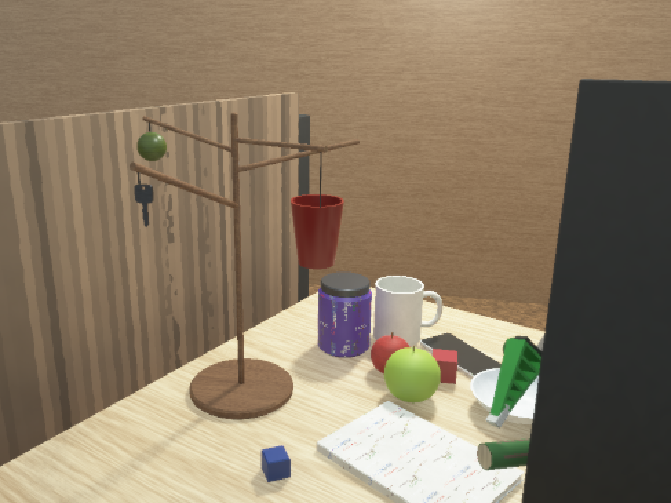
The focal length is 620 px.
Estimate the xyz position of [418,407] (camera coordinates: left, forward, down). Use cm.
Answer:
(-11.8, 90.7, 22.5)

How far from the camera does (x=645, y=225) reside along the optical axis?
393 mm

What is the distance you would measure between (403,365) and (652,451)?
0.473 metres

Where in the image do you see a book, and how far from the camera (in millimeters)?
(419, 467), 761 millimeters

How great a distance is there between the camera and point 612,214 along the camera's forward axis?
0.399m

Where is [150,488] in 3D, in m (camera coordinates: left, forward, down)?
(0.218, 0.724, 0.280)

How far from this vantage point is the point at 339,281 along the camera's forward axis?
40.57 inches

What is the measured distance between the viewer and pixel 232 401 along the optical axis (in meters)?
0.878

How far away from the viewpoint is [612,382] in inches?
16.90

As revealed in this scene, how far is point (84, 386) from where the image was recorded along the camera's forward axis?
98.6 cm

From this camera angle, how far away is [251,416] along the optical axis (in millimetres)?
861

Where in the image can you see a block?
(276, 463)

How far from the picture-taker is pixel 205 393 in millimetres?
896
